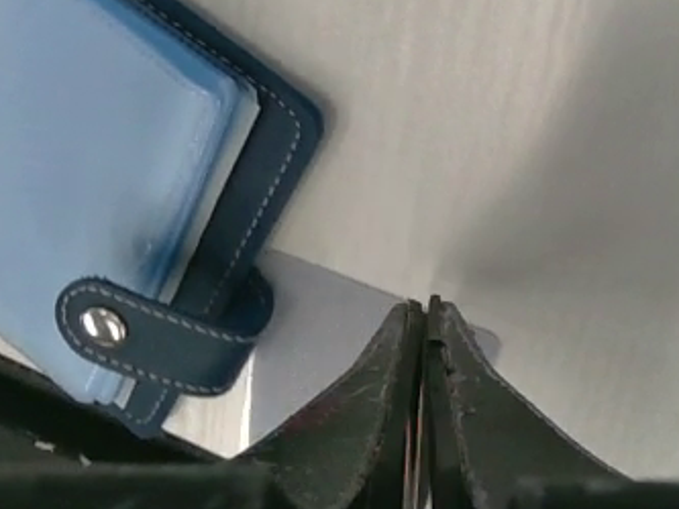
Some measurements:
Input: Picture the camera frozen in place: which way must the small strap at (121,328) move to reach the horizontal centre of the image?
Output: Right
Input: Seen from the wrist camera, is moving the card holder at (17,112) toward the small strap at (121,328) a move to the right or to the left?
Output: Right
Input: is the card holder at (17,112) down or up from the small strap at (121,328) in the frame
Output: Up
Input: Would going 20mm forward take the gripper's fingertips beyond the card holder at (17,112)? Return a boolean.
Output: False
